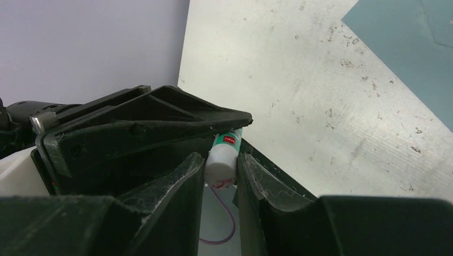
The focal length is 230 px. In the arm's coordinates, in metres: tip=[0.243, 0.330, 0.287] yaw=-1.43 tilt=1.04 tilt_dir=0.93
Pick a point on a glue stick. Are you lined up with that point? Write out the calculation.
Glue stick: pixel (220, 166)
Spot straight below the gripper: (375, 113)
Error right in the image ≈ 0.014 m (as if seen from straight overhead; perspective puts the point's pixel left of the landing spot)
Error up in the image ≈ 0.000 m
Image right, in the arm's axes = (cos(yaw), sin(yaw)) = (cos(-1.43), sin(-1.43)) = (0.140, -0.990)
Image up, in the arm's axes = (-sin(yaw), cos(yaw)) = (0.990, 0.140)
Move = error right × image right + error up × image up = 0.014 × (0.140, -0.990) + 0.000 × (0.990, 0.140) = (0.002, -0.014) m
Goal = tip + move = (0.243, 0.330) + (0.002, -0.014) = (0.245, 0.316) m
Distance to move = √(0.002² + (-0.014)²) = 0.014 m
Lined up (within 0.02 m)? 0.014 < 0.02, so yes
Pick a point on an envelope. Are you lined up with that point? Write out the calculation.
Envelope: pixel (403, 28)
Spot straight below the gripper: (375, 113)
Error right in the image ≈ 0.018 m
Error up in the image ≈ 0.112 m
Image right, in the arm's axes = (cos(yaw), sin(yaw)) = (cos(-1.43), sin(-1.43)) = (0.140, -0.990)
Image up, in the arm's axes = (-sin(yaw), cos(yaw)) = (0.990, 0.140)
Move = error right × image right + error up × image up = 0.018 × (0.140, -0.990) + 0.112 × (0.990, 0.140) = (0.113, -0.002) m
Goal = tip + move = (0.243, 0.330) + (0.113, -0.002) = (0.356, 0.328) m
Distance to move = √(0.113² + (-0.002)²) = 0.113 m
Lined up (within 0.02 m)? 0.113 ≥ 0.02, so no
